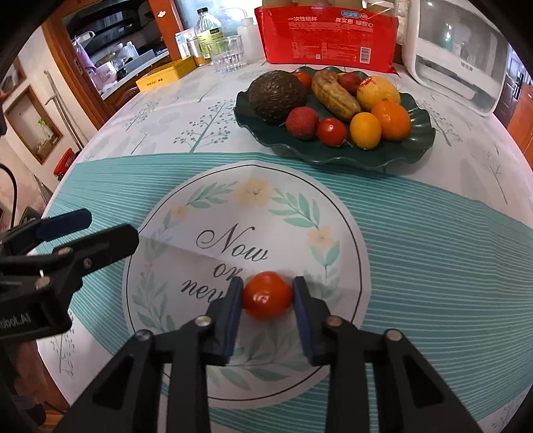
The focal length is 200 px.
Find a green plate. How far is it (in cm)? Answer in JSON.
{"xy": [409, 151], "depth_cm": 14.8}
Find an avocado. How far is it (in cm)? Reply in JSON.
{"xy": [274, 94], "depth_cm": 16.4}
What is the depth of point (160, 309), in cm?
13.3
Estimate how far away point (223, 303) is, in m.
0.093
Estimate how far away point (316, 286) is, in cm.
12.7
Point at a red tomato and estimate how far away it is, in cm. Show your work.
Position in the image: (267, 296)
Edges: (249, 280), (282, 313)
Span in the image = √((282 − 249)² + (313 − 280)²) = 47 px
True span ≈ 2.7 cm
Depth = focal length × true span ÷ span in the image = 200 × 2.7 ÷ 47 = 11.5 cm
